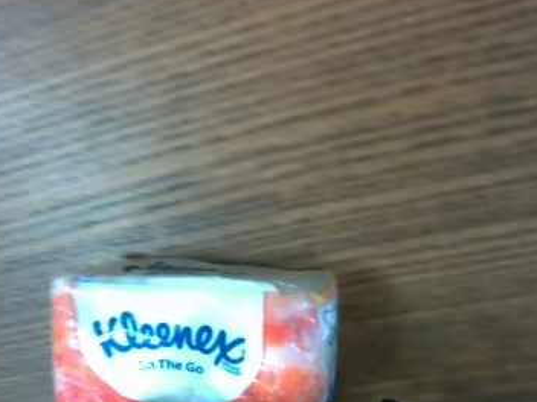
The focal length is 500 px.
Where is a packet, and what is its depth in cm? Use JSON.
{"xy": [197, 340], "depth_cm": 8.8}
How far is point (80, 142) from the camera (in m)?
0.120
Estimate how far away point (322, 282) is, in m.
0.094
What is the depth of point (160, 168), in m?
0.117
